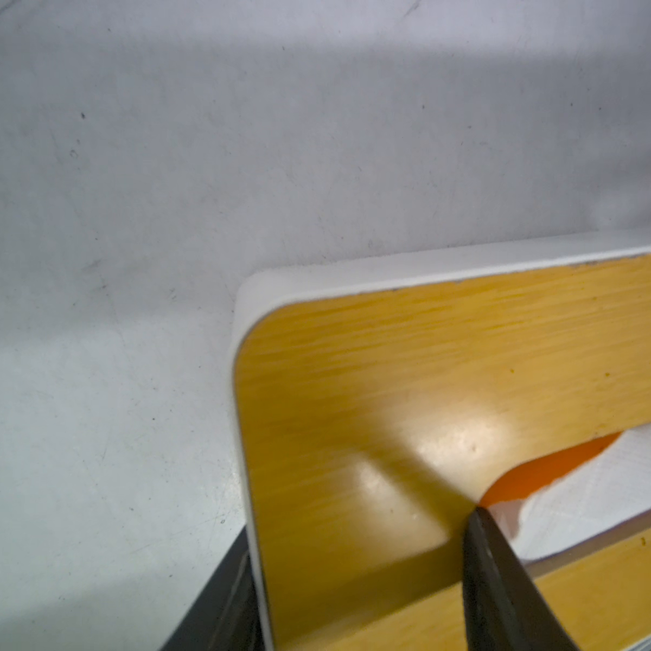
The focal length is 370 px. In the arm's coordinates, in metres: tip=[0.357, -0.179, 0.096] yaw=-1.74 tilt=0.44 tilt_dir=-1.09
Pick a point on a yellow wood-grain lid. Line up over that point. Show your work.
Yellow wood-grain lid: pixel (423, 365)
Spot straight below the gripper: (343, 534)
Offset right in the image ≈ 0.010 m
Offset up in the image ≈ 0.047 m
Image right, in the arm's axes = (cos(yaw), sin(yaw)) = (cos(-1.74), sin(-1.74)) = (-0.168, -0.986)
Image up, in the arm's axes = (-sin(yaw), cos(yaw)) = (0.986, -0.168)
Move = offset right · image right + offset up · image up = 0.010 · (-0.168, -0.986) + 0.047 · (0.986, -0.168) = (0.045, -0.018) m
Goal = tip + move = (0.357, -0.179) + (0.045, -0.018) = (0.402, -0.197) m
Length of the move = √(0.045² + (-0.018)²) = 0.048 m
Lined up to begin with (within 0.02 m)? 0.048 ≥ 0.02, so no
